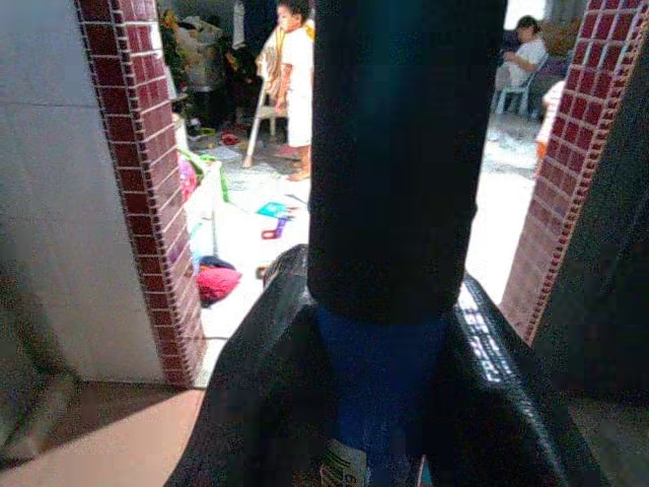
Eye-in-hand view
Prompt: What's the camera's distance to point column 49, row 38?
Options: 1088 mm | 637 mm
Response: 637 mm

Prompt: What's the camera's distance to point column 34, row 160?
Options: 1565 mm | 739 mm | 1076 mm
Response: 739 mm

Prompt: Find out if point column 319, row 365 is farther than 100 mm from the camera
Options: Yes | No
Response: No

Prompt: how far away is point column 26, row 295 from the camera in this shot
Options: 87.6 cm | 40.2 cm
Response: 87.6 cm

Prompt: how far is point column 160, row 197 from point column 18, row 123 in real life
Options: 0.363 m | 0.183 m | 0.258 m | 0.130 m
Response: 0.258 m

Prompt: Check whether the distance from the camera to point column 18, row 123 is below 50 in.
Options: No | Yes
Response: Yes

